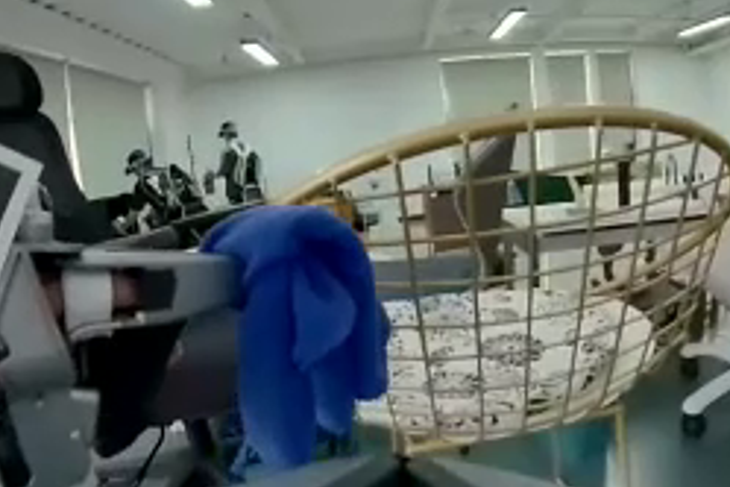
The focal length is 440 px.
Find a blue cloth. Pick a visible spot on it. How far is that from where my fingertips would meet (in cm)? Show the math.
Where the fingertips would meet: pixel (377, 454), depth ≈ 10.7 cm
Blue cloth: pixel (312, 306), depth ≈ 21.6 cm
Ahead = object depth - fingertip depth = 21.6 - 10.7 = 10.9 cm
Right of the fingertips ≈ -3.9 cm
Down from the fingertips ≈ -2.3 cm
Distance = √(ahead² + right² + down²) = √(10.9² + (-3.9)² + (-2.3)²) = 11.8 cm
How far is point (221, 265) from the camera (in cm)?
21.3
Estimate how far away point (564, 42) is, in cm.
503.1
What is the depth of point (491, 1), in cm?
481.5
